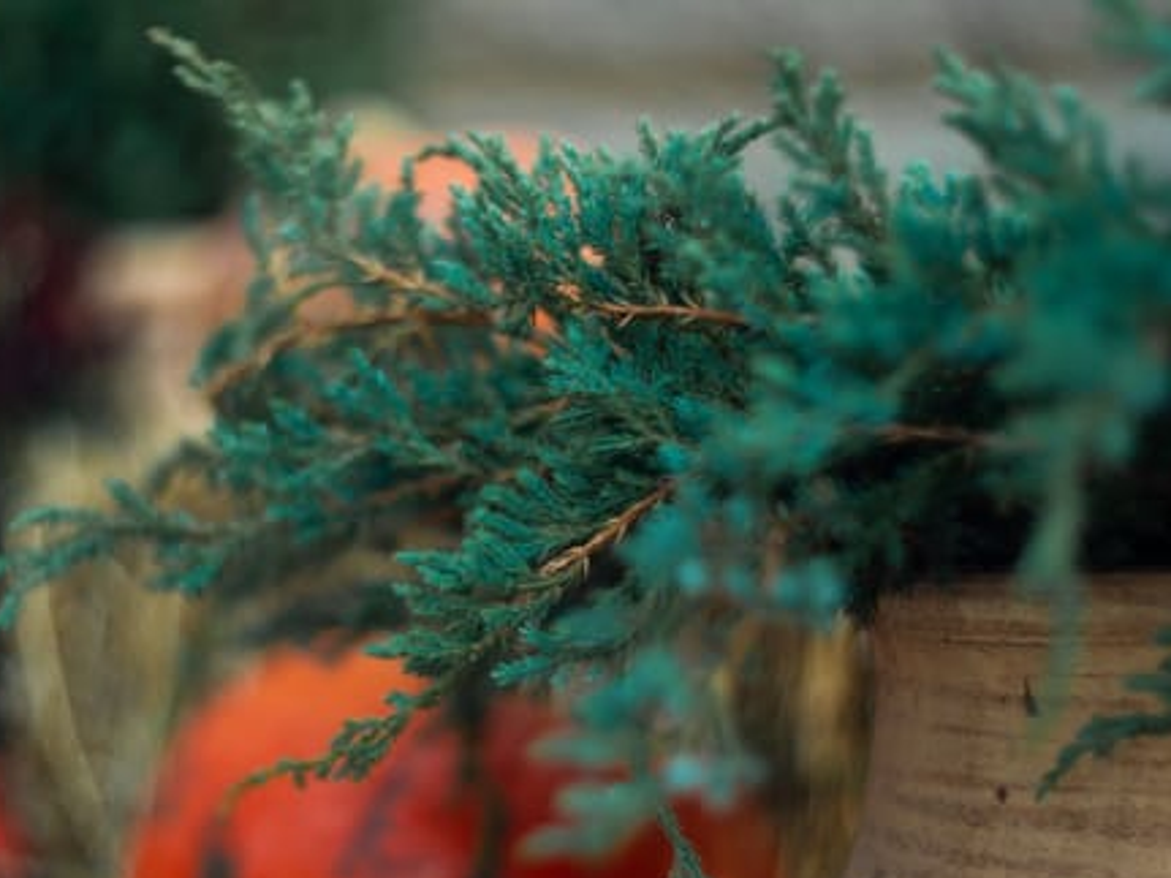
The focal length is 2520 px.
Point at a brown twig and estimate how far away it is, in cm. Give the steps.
Location: (332, 330)
Edge pixels: (210, 381), (487, 313)
Span in the image = √((487 − 210)² + (381 − 313)²) = 285 px
Physical span ≈ 8.0 cm
Depth = focal length × physical span ÷ span in the image = 2520 × 8.0 ÷ 285 = 70.7 cm
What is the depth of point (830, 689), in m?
0.812
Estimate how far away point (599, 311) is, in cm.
61.8
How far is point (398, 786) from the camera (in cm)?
77.3
